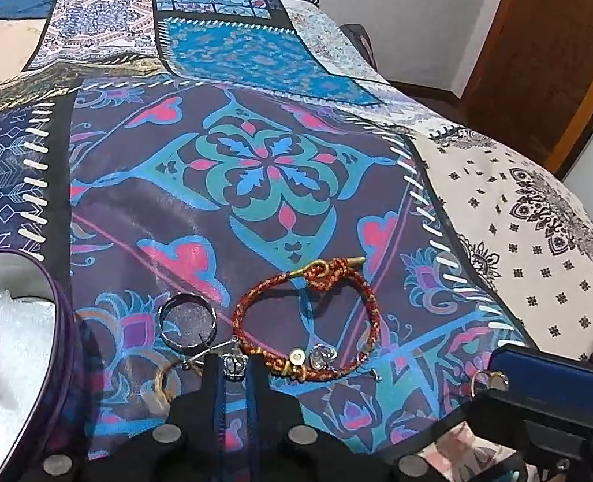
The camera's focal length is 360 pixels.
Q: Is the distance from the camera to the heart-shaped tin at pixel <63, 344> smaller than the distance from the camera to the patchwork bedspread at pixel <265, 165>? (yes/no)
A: yes
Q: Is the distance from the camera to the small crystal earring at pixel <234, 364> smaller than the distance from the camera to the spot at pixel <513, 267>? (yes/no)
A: yes
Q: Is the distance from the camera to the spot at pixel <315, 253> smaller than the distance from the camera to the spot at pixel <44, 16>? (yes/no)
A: yes
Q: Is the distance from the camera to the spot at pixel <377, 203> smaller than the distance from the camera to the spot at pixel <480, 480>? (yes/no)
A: no
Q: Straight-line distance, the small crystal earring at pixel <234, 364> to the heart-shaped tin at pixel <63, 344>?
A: 6.0 centimetres
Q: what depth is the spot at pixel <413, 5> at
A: 141.2 centimetres
